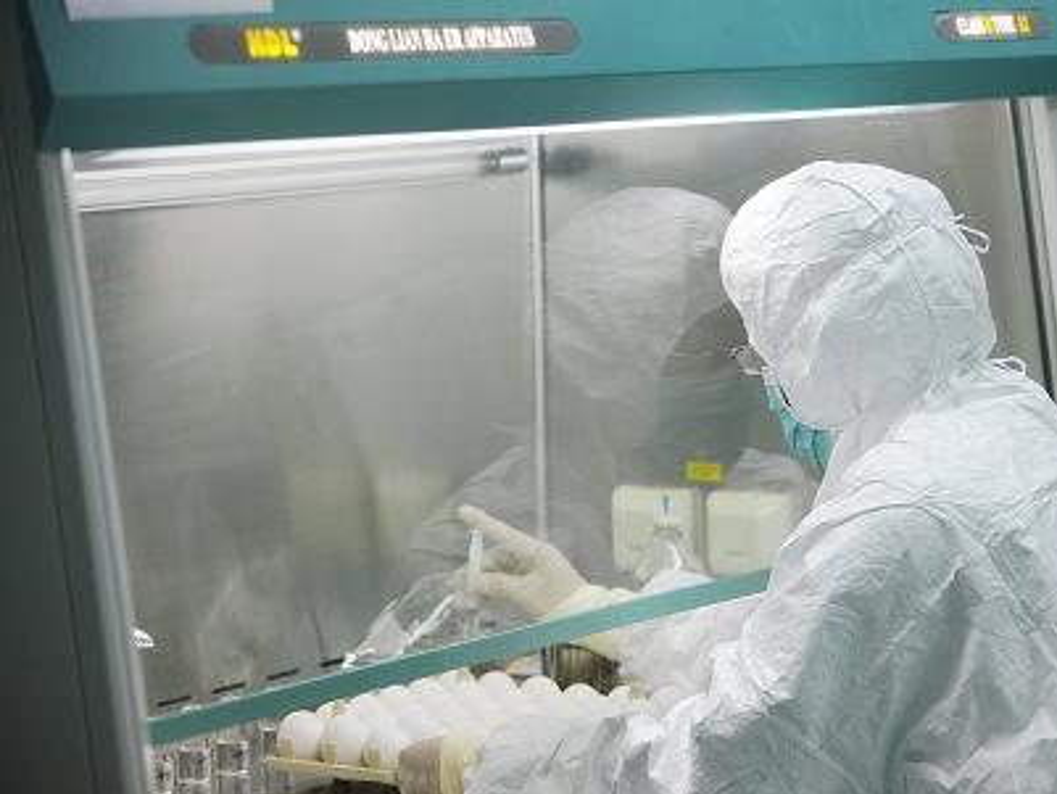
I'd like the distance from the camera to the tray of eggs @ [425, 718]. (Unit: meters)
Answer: 2.483 m.
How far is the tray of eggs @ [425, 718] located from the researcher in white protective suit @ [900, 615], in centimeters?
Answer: 56.4 cm.
